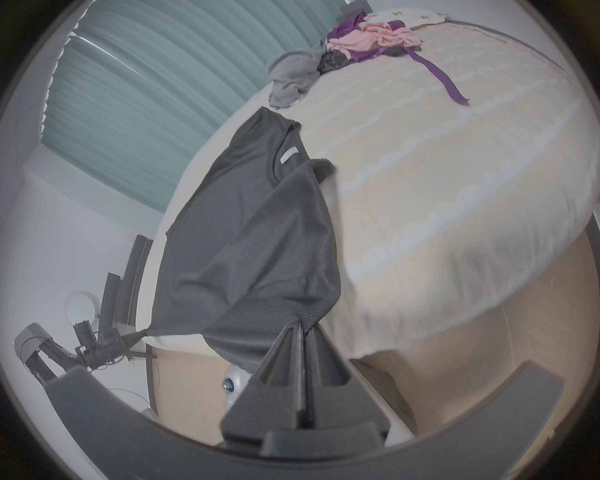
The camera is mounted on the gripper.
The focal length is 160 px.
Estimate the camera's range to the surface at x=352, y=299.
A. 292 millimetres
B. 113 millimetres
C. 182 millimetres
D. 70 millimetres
B.
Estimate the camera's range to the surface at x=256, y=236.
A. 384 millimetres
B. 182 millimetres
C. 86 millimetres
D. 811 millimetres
B.
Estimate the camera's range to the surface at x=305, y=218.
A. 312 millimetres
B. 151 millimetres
B.
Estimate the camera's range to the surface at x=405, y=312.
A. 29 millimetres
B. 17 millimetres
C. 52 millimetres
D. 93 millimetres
D.
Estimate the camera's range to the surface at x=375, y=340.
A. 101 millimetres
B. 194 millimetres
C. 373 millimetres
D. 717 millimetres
A.
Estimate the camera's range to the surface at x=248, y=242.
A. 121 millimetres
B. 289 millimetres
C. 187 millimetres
C.
